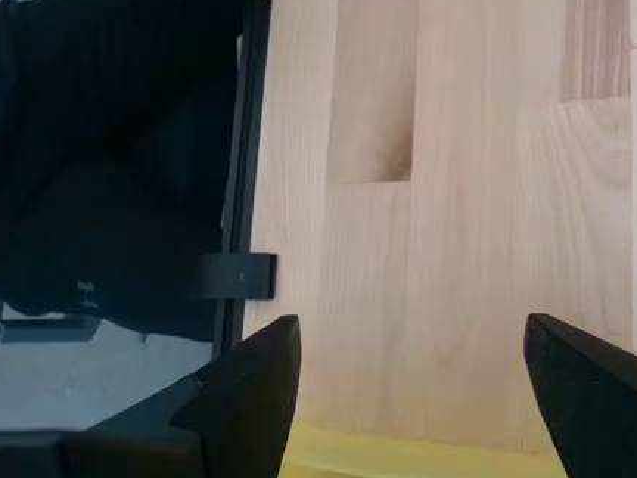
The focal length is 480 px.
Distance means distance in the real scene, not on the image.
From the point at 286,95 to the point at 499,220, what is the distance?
14.2cm

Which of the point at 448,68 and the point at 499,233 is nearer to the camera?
the point at 499,233

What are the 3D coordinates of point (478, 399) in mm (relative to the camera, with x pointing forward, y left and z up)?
(200, -69, -69)

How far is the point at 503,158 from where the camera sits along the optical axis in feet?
0.692

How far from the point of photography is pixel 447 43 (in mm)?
233

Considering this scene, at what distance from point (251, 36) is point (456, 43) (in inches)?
5.19

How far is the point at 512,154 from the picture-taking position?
209 millimetres

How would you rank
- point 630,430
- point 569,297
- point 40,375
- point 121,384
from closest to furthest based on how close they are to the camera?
point 630,430, point 569,297, point 121,384, point 40,375

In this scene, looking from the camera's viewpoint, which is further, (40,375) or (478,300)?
(40,375)

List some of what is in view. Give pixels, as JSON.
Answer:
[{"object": "yellow bin", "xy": [392, 463]}]

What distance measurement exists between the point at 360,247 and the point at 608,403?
174mm

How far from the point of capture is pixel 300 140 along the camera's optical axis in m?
0.269

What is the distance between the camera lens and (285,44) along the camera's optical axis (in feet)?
0.937

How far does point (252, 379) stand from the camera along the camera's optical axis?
0.247ft

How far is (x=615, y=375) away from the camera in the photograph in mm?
69

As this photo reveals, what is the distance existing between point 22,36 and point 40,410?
3.845 feet

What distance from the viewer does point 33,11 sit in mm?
544

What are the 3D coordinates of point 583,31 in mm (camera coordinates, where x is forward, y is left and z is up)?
(202, -117, 91)
